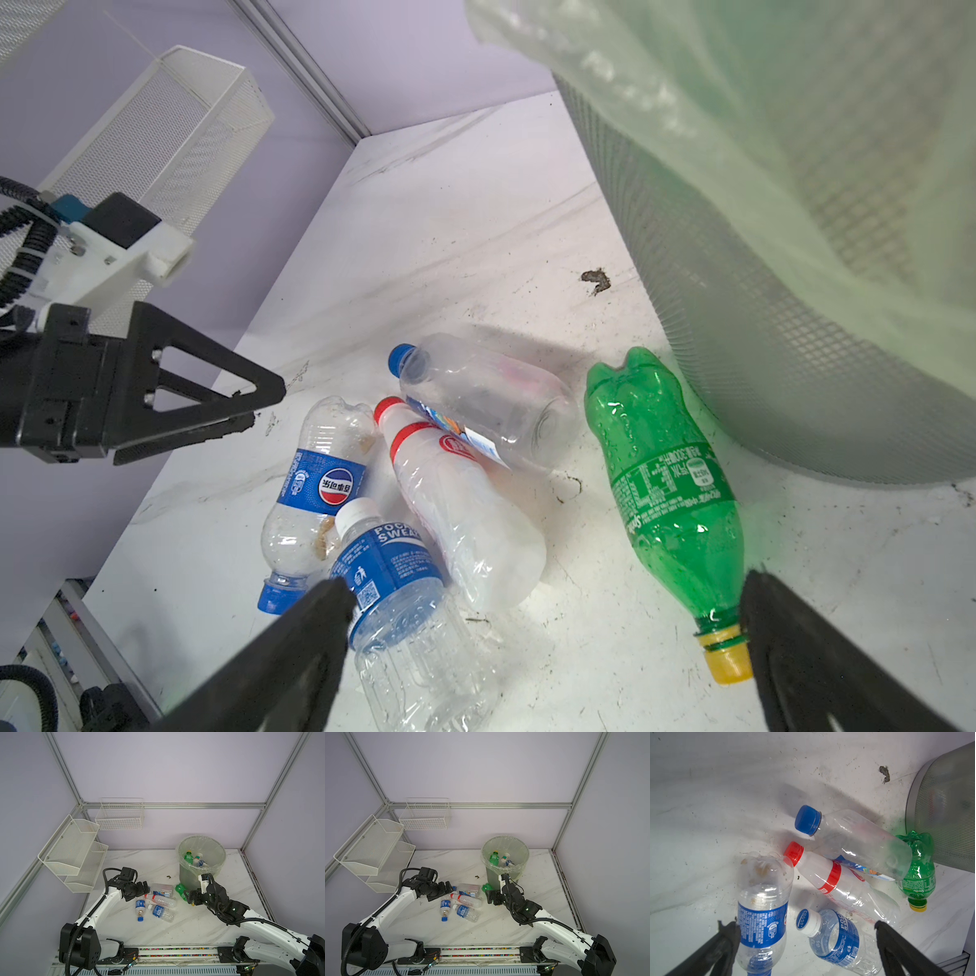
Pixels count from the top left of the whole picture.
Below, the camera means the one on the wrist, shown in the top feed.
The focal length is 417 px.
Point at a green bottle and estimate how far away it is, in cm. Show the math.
Position in the image: (667, 490)
Edge pixels: (629, 540), (733, 494)
Size in pixels = √((733 - 629)² + (540 - 494)²) = 114 px
Actual size ≈ 5.7 cm
Distance = focal length × actual size / size in pixels = 417 × 5.7 / 114 = 20.9 cm
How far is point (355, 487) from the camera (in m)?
0.36
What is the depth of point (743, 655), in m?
0.19
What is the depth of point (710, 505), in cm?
20.3
